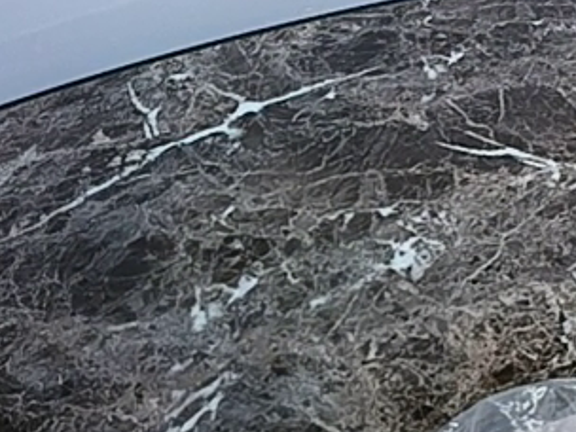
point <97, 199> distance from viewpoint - 399 mm
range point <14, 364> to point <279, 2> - 356 mm
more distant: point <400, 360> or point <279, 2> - point <279, 2>
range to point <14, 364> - 323 mm
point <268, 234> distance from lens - 371 mm
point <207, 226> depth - 378 mm
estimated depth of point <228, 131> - 432 mm
